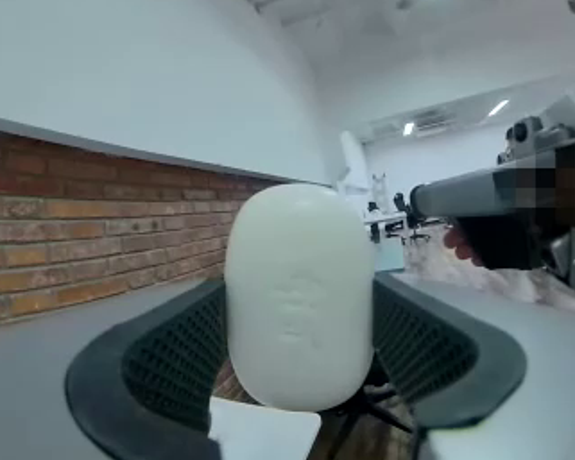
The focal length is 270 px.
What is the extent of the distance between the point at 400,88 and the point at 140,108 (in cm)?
299.1

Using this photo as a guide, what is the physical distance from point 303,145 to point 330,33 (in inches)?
60.85

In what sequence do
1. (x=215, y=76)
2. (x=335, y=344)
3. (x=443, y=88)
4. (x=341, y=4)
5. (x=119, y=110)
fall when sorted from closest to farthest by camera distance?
(x=335, y=344) → (x=119, y=110) → (x=215, y=76) → (x=341, y=4) → (x=443, y=88)

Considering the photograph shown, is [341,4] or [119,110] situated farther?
[341,4]

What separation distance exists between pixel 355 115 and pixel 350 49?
927 mm

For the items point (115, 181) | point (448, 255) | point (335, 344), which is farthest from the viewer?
point (448, 255)

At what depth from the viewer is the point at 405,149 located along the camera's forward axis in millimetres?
5779

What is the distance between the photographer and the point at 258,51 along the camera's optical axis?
1.561 metres

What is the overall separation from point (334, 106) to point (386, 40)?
3.683 feet

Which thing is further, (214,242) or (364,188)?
(364,188)

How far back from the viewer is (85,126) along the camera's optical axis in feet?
1.809

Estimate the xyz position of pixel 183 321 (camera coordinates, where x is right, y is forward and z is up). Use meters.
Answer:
(-0.030, 0.080, -0.028)

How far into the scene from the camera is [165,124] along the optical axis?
2.679 ft

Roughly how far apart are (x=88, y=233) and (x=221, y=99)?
0.804 m

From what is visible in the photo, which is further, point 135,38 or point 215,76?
point 215,76

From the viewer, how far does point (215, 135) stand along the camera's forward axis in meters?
1.079

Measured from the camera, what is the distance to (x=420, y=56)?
2573 millimetres

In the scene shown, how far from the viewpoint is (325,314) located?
0.322 ft

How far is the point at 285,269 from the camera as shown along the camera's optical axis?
9.6 cm

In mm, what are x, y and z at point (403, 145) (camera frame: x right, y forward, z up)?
(2755, 5776, 1883)

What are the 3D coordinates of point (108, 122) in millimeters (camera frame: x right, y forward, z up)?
(-490, 614, 263)

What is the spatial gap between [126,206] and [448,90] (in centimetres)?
332.6

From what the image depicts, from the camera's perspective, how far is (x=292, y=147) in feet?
6.390
